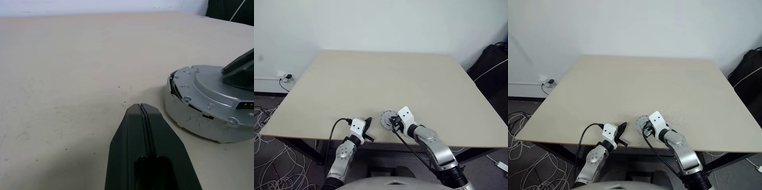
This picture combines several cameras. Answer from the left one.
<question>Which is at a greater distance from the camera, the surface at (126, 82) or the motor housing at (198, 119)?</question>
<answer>The surface at (126, 82) is further.</answer>
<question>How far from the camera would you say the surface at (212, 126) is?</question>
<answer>I'd estimate 12.5 centimeters.</answer>
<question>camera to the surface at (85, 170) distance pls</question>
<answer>11.0 centimeters from the camera.</answer>
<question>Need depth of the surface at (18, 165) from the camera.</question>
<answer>I'd estimate 11.1 centimeters.</answer>
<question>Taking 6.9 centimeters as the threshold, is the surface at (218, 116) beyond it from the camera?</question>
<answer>Yes.</answer>
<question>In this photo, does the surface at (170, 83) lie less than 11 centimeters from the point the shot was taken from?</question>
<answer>No.</answer>
